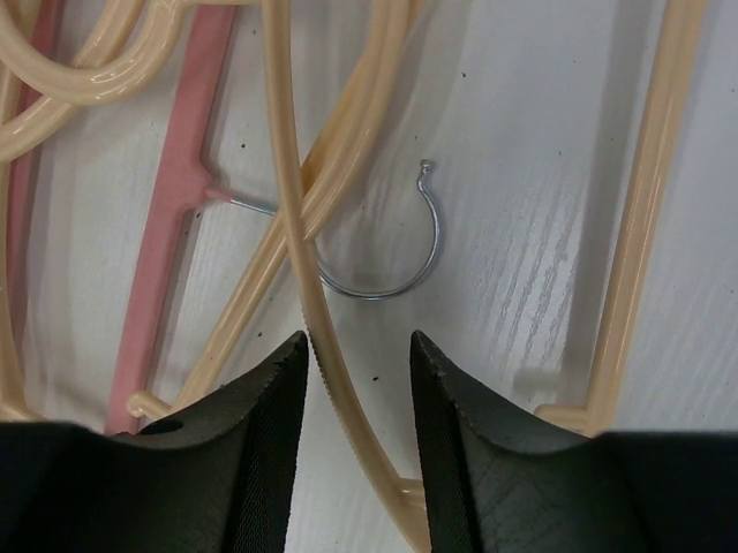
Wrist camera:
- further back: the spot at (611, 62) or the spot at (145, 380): The spot at (145, 380)
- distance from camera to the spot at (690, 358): 148 millimeters
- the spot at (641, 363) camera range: 150 millimeters
